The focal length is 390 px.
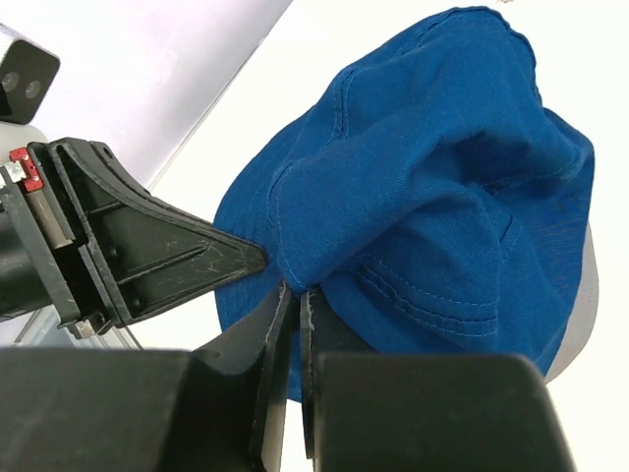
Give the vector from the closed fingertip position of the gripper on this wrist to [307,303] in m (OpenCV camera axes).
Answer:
(0.004, 0.001, -0.037)

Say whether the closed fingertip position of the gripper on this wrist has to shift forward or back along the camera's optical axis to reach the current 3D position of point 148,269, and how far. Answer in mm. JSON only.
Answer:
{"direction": "forward", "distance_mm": 59}

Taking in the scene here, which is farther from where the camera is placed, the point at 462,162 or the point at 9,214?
the point at 9,214

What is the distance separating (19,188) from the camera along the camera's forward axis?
0.176 metres

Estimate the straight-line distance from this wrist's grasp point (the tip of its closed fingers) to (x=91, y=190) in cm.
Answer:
12.7

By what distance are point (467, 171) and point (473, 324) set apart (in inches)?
2.24

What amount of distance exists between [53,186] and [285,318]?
14.9cm

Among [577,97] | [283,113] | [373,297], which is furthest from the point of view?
[283,113]

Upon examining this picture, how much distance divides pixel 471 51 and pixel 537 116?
3.4 centimetres

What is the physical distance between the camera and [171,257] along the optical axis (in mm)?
213

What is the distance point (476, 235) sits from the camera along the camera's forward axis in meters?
0.137

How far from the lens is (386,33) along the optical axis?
496mm

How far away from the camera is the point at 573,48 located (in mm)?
407

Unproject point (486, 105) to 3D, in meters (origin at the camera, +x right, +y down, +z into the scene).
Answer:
(0.058, -0.046, 0.129)

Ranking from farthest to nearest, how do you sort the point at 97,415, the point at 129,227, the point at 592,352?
the point at 592,352, the point at 129,227, the point at 97,415

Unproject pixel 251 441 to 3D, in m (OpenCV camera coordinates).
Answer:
(-0.010, 0.031, 0.060)

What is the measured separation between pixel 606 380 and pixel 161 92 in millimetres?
640

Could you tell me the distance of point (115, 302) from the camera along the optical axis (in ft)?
0.655

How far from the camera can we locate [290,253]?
0.418 ft

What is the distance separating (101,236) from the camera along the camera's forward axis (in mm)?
198

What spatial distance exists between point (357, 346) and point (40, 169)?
0.583 feet

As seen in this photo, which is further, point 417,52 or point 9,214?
point 9,214

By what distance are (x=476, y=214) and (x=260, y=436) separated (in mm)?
108

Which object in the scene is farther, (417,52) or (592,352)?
(592,352)

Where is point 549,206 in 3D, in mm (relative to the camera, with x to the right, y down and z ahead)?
(108, -16, 174)

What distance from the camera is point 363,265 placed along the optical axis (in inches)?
5.71

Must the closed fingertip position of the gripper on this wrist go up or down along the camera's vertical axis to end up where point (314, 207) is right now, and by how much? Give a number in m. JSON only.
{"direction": "up", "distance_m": 0.028}
